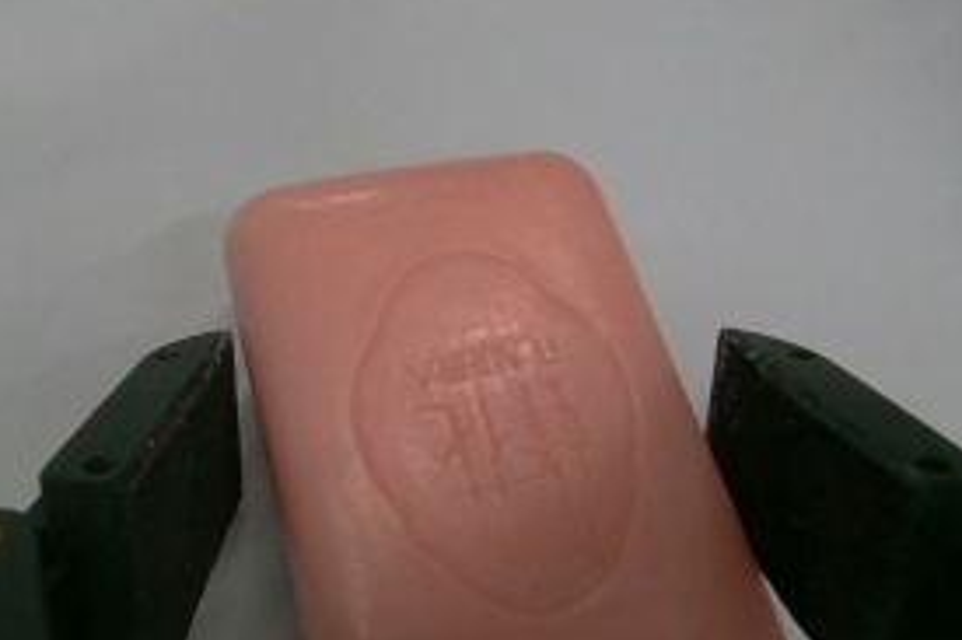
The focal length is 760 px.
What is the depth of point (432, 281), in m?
0.094
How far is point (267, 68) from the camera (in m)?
0.140
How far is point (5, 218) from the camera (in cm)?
12.1
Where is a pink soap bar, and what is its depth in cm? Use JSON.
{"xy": [536, 610], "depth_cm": 8.1}
